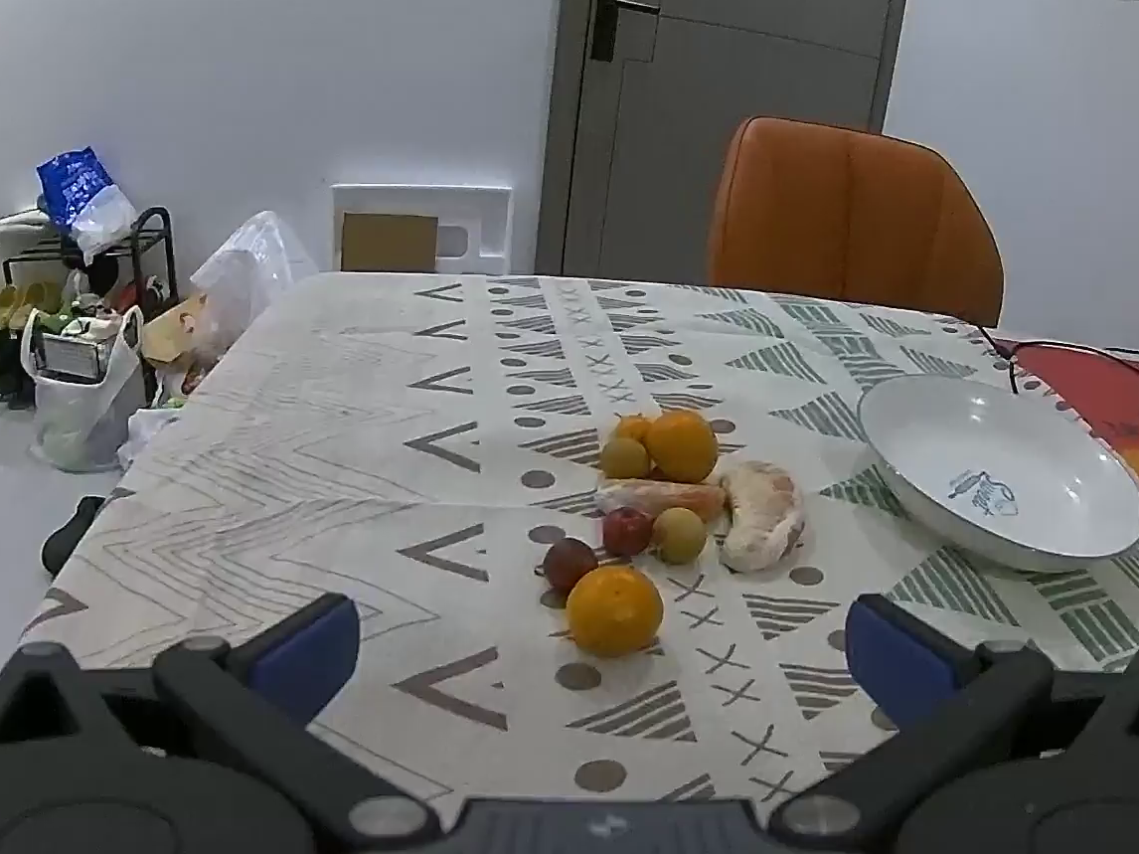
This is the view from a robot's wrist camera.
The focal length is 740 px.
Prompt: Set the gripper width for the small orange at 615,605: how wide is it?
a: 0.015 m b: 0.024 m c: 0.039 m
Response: c

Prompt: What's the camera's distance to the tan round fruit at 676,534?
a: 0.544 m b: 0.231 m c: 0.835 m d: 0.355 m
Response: d

